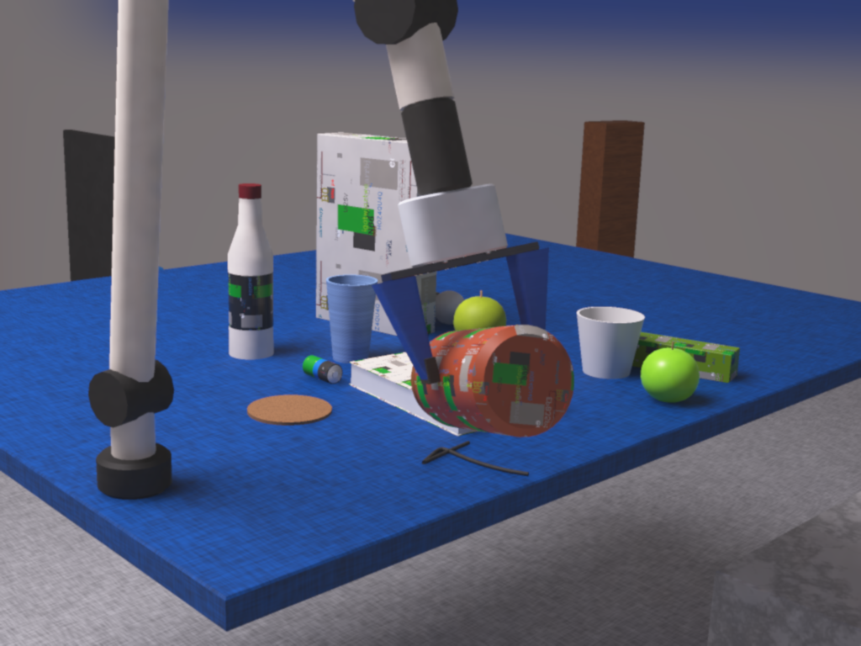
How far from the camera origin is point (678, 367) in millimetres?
1301

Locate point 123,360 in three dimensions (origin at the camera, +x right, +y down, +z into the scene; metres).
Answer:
(-0.277, 0.034, 0.978)

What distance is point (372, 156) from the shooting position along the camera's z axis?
1.564m

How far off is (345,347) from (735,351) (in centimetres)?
51.5

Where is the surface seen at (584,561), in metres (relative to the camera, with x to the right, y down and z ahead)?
(0.416, 0.642, 2.917)

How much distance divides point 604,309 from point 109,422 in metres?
0.726

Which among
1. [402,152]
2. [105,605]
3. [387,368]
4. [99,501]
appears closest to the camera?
[99,501]

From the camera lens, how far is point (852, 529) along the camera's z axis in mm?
2567

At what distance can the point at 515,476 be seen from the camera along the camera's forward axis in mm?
1087

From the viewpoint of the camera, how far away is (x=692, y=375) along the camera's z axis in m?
1.306

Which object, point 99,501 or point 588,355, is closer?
point 99,501

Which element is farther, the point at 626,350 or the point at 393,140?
the point at 393,140

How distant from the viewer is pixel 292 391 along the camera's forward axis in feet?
4.356

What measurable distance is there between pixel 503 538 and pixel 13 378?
75.51 inches

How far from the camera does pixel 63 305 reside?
1.711m

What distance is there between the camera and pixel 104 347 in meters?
1.488

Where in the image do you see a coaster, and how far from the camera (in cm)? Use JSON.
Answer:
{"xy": [289, 410], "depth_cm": 124.8}

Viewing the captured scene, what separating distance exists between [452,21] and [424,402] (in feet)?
0.925

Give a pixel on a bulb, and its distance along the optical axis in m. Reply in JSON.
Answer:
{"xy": [447, 305], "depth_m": 1.647}
